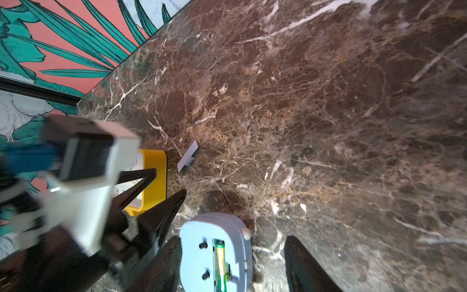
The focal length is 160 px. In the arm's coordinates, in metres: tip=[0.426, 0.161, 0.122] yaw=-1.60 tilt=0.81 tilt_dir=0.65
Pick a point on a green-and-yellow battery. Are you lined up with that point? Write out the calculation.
Green-and-yellow battery: at (220, 255)
Going straight down, the gripper lands at: (285, 210)
Error right in the image ≈ -0.060 m
Error up in the image ≈ -0.045 m
Image right, in the arm's axes = (cos(yaw), sin(yaw)) = (cos(-1.60), sin(-1.60)) = (-0.029, -1.000)
Image up, in the arm's axes = (-sin(yaw), cos(yaw)) = (1.000, -0.029)
Move = error right * image right + error up * image up = -0.060 * (-0.029, -1.000) + (-0.045) * (1.000, -0.029) = (-0.043, 0.061) m
Target = tip + move = (0.426, 0.161) + (-0.043, 0.061) = (0.383, 0.222) m
Distance to move = sqrt((-0.043)^2 + 0.061^2) = 0.075 m
Lined up (within 0.02 m)? 0.075 >= 0.02, so no
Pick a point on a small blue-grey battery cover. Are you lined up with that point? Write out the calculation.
Small blue-grey battery cover: at (187, 157)
Going straight down, the gripper lands at: (285, 210)
Error right in the image ≈ -0.155 m
Error up in the image ≈ 0.063 m
Image right, in the arm's axes = (cos(yaw), sin(yaw)) = (cos(-1.60), sin(-1.60)) = (-0.029, -1.000)
Image up, in the arm's axes = (-sin(yaw), cos(yaw)) = (1.000, -0.029)
Move = error right * image right + error up * image up = -0.155 * (-0.029, -1.000) + 0.063 * (1.000, -0.029) = (0.067, 0.153) m
Target = tip + move = (0.426, 0.161) + (0.067, 0.153) = (0.493, 0.314) m
Distance to move = sqrt(0.067^2 + 0.153^2) = 0.167 m
Lined up (within 0.02 m)? 0.167 >= 0.02, so no
